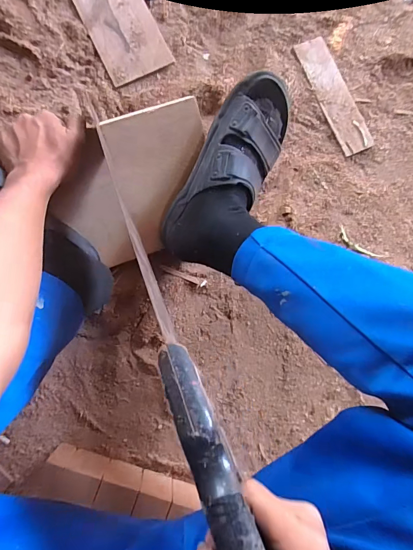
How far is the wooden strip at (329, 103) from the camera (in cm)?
62.3
